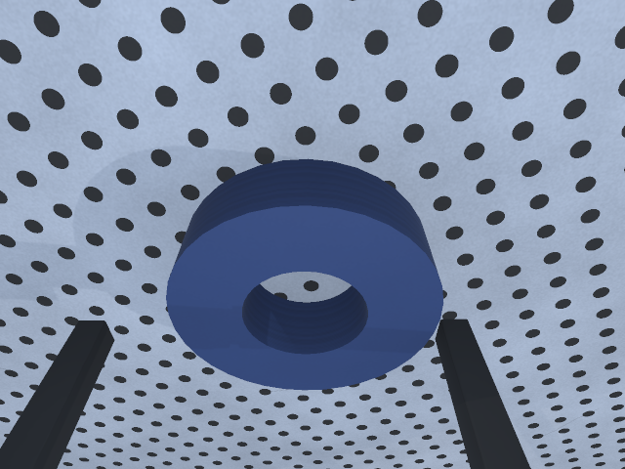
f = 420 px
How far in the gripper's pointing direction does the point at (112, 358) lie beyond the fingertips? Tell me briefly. About 1.4 cm, forward only.
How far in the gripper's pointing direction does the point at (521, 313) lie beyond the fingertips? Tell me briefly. About 1.4 cm, forward only.
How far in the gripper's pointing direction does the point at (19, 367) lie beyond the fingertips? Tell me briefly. About 1.4 cm, forward only.
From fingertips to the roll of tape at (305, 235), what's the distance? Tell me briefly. I'd put it at 4.0 cm.
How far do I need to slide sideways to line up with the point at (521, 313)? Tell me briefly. For the point at (521, 313): 7.8 cm right.
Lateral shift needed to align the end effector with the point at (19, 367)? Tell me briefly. Close to 9.7 cm left.
